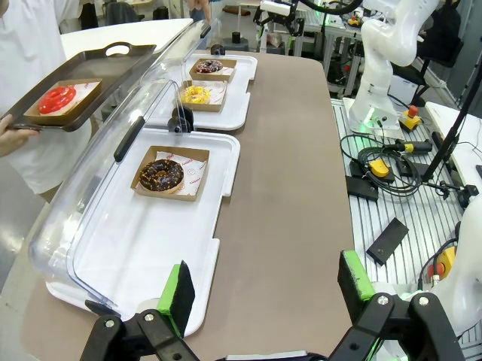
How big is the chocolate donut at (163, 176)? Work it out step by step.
Actual size ≈ 9.0 cm
Edges: (140, 175), (183, 175)
Size in the image = 183 − 140 = 43 px
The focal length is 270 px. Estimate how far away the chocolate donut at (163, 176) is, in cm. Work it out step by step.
Depth = focal length × actual size / size in the image = 270 × 9.0 / 43 = 56.5 cm
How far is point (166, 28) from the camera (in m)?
1.348
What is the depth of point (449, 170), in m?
0.843
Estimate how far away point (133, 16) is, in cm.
286.4
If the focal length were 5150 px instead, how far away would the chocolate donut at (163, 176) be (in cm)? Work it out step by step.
Depth = focal length × actual size / size in the image = 5150 × 9.0 / 43 = 1077.9 cm
